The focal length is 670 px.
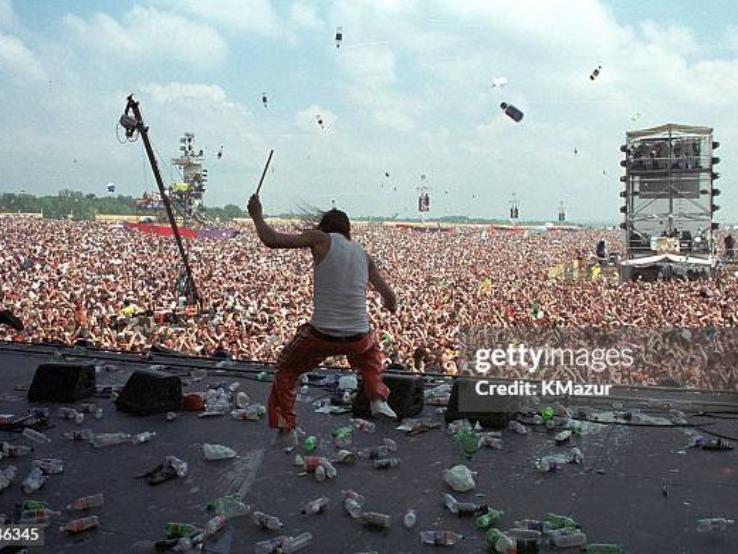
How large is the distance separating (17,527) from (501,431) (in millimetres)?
2620

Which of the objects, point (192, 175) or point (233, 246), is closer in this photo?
point (192, 175)

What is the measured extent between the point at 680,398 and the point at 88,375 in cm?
433

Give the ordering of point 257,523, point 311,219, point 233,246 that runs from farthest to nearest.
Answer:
1. point 233,246
2. point 311,219
3. point 257,523

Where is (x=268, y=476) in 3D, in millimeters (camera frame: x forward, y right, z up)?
(3270, -487, -971)

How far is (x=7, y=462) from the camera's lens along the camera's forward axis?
3517 mm

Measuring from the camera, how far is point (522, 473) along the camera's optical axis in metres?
3.31

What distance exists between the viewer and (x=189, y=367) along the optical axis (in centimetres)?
617

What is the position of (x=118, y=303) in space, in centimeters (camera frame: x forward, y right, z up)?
(1455, -540, -57)

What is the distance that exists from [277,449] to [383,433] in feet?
2.29

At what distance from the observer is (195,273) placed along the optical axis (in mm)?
21096

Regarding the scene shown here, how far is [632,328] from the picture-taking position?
11.0 metres

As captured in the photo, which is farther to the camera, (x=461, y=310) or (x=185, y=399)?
(x=461, y=310)

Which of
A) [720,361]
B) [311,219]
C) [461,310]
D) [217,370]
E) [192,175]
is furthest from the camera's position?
[192,175]

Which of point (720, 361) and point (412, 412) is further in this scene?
point (720, 361)

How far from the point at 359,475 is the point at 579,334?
7662 mm

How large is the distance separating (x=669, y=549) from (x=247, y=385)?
370 centimetres

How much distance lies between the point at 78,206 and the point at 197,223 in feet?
92.6

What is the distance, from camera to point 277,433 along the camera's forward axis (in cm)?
400

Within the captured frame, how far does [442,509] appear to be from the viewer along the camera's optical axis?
9.31 feet

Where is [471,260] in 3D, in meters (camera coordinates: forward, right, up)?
(33.29, 5.13, 0.81)

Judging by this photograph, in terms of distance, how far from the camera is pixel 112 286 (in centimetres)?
1727

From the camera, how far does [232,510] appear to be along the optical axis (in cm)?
280
